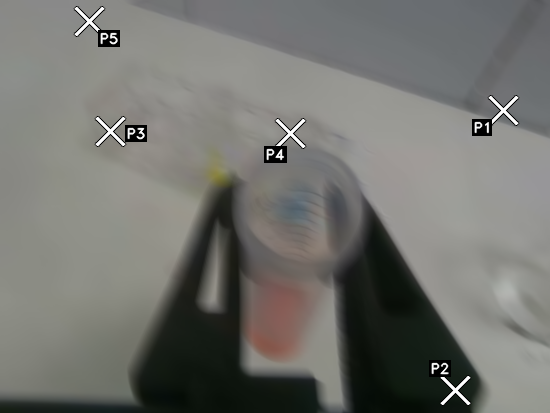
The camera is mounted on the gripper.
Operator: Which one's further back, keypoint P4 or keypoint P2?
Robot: keypoint P4
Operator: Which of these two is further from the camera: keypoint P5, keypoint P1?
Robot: keypoint P5
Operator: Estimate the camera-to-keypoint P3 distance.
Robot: 42.2 cm
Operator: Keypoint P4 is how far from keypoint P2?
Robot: 38.5 cm
